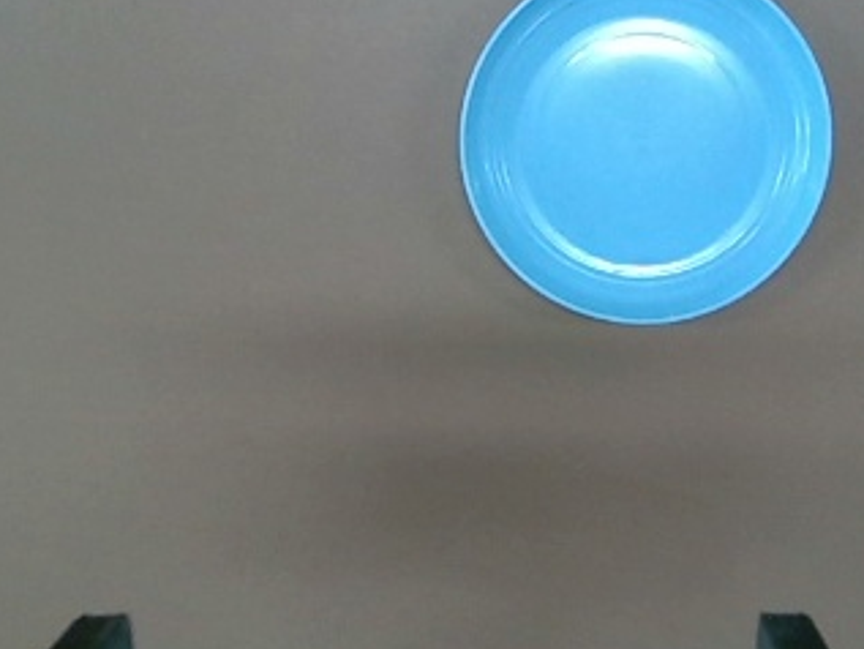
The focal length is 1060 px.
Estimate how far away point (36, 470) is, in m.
0.636
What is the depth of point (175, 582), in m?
0.641
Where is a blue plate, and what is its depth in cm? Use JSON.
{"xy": [650, 129], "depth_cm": 58.1}
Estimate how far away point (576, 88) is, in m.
0.578
